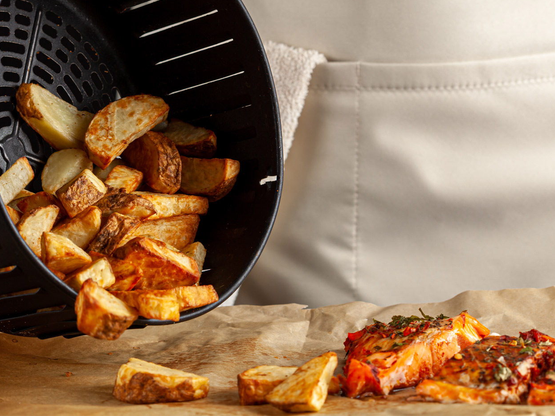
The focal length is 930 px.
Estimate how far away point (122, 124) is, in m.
0.591
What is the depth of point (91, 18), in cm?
67.5
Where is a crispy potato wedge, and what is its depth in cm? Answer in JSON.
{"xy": [156, 384], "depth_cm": 50.5}
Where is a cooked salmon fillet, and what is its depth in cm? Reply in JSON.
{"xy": [494, 369], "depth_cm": 50.1}
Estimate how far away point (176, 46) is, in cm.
67.8
